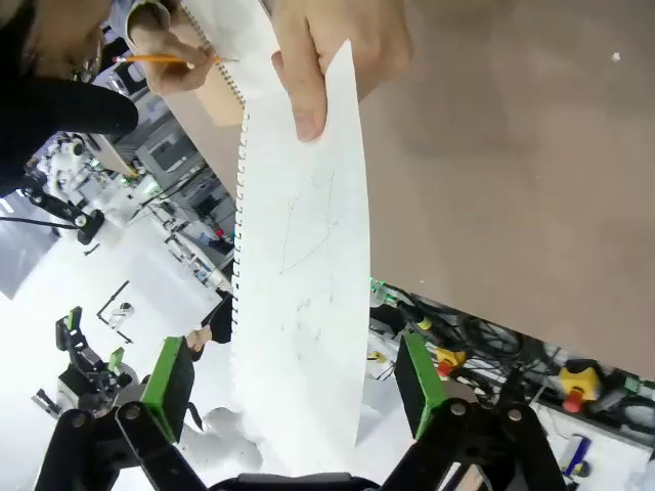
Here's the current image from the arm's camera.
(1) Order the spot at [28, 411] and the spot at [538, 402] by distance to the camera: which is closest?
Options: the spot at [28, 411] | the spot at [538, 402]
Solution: the spot at [538, 402]
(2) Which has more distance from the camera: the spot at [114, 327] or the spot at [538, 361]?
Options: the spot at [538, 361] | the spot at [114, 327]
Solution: the spot at [114, 327]
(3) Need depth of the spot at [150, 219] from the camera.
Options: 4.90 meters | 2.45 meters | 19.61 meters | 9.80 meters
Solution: 2.45 meters
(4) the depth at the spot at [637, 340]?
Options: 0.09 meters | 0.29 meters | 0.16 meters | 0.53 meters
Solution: 0.29 meters
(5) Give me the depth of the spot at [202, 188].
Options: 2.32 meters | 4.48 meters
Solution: 2.32 meters
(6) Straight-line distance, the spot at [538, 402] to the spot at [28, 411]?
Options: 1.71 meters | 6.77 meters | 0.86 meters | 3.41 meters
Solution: 3.41 meters
